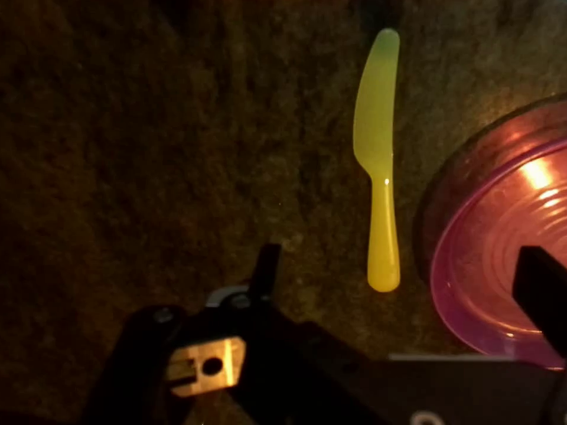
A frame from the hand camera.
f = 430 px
Distance of the yellow knife seen at (380, 162) from camera < 50 cm?
Yes
From this vantage point, how far off is the point at (514, 176) in centimeters?
24.3 cm
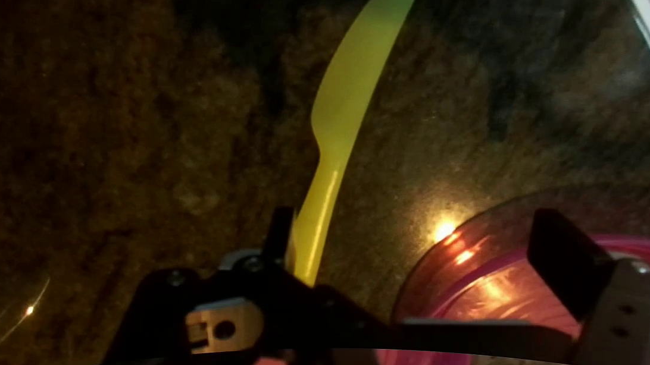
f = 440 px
Distance of the yellow-green knife seen at (346, 91) from camera < 30 cm?
Yes
From this vantage point, how far off is the point at (436, 297) in centimeters?
22.8 cm
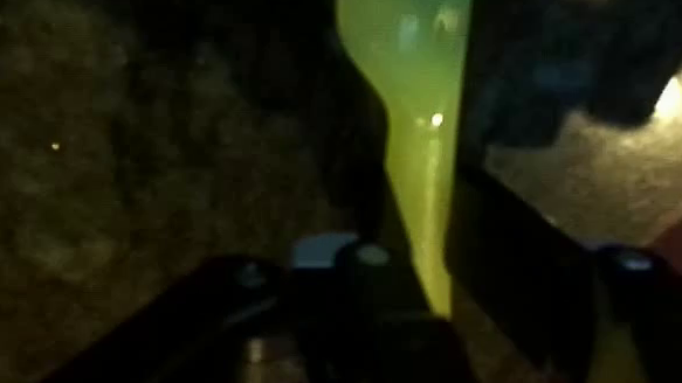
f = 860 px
Distance of the point at (257, 241) from camera < 10 cm?
No
From this vantage point, how far off is the point at (524, 119) in centimeters?
16.3 cm
